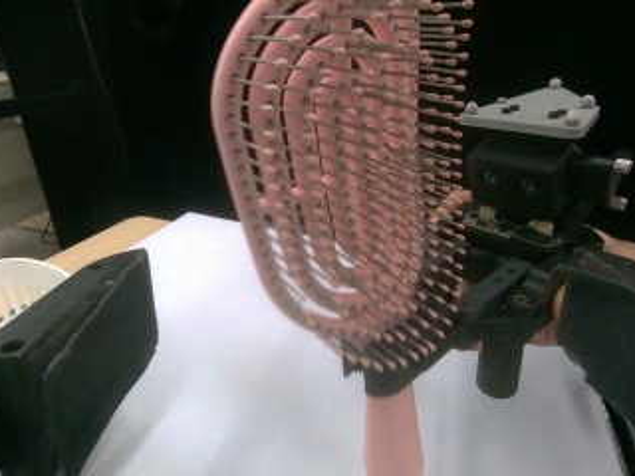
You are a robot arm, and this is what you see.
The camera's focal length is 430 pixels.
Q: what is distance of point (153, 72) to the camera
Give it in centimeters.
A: 140 cm
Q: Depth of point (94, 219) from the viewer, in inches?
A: 55 in
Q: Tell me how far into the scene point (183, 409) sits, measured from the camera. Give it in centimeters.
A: 31 cm
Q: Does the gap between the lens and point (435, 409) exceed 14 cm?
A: yes
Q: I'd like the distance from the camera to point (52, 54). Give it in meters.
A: 1.16 m
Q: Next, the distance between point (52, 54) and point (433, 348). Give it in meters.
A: 1.37 m
